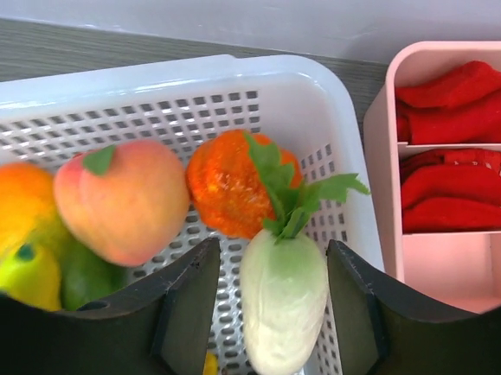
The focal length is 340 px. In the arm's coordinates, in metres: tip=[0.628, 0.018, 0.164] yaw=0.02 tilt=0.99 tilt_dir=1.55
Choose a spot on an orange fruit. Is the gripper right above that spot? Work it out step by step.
Orange fruit: at (229, 181)
Going straight down, the gripper lands at: (269, 247)
Offset right in the image: about -0.024 m
Offset up in the image: about 0.039 m
Image right, in the arm's axes = (cos(yaw), sin(yaw)) = (cos(0.02), sin(0.02)) = (1.000, 0.020)
Image up, in the arm's axes = (-sin(yaw), cos(yaw)) = (-0.020, 1.000)
Move = offset right * image right + offset up * image up = -0.024 * (1.000, 0.020) + 0.039 * (-0.020, 1.000) = (-0.025, 0.039) m
Goal = tip + move = (0.628, 0.018) + (-0.025, 0.039) = (0.603, 0.057) m
Length of the move = sqrt((-0.025)^2 + 0.039^2) = 0.046 m
Lined up (within 0.02 m)? 0.046 >= 0.02, so no
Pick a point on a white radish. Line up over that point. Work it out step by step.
White radish: at (285, 298)
Going straight down, the gripper lands at: (269, 247)
Offset right in the image: about 0.009 m
Offset up in the image: about -0.029 m
Image right, in the arm's axes = (cos(yaw), sin(yaw)) = (cos(0.02), sin(0.02)) = (1.000, 0.020)
Image up, in the arm's axes = (-sin(yaw), cos(yaw)) = (-0.020, 1.000)
Move = offset right * image right + offset up * image up = 0.009 * (1.000, 0.020) + (-0.029) * (-0.020, 1.000) = (0.010, -0.029) m
Goal = tip + move = (0.628, 0.018) + (0.010, -0.029) = (0.638, -0.011) m
Length of the move = sqrt(0.010^2 + (-0.029)^2) = 0.031 m
Lined up to begin with (within 0.02 m)? 0.031 >= 0.02, so no
